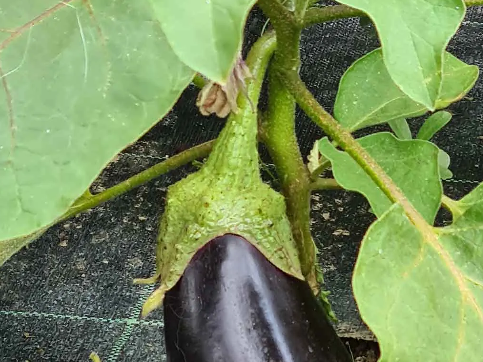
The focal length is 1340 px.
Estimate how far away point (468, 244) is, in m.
0.523
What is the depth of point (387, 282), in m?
0.497
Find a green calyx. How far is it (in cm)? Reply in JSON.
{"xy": [227, 196], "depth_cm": 53.8}
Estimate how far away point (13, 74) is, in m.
0.481
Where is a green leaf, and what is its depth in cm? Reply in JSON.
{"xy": [387, 97], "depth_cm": 58.1}
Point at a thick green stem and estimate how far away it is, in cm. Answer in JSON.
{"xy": [286, 134], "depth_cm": 58.2}
